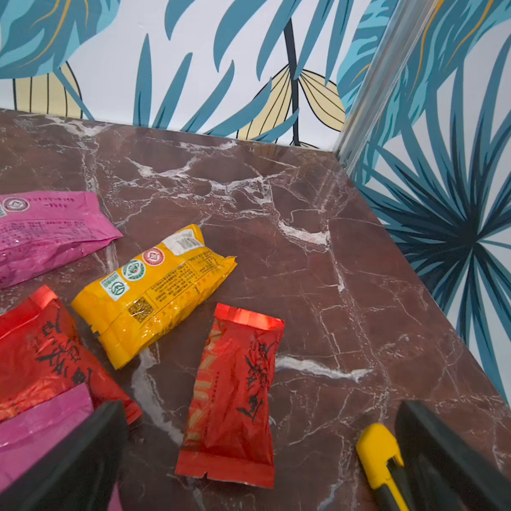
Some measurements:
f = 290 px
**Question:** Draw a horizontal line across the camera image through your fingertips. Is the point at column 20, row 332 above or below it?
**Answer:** above

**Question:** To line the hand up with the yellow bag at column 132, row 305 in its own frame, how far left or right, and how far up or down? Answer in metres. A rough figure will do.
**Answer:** left by 0.09, down by 0.03

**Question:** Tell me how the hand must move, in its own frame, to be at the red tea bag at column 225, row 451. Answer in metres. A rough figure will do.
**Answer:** left by 0.02, down by 0.08, forward by 0.04

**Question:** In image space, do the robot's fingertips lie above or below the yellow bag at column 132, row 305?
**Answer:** below

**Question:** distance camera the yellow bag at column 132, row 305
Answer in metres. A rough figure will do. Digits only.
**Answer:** 0.19

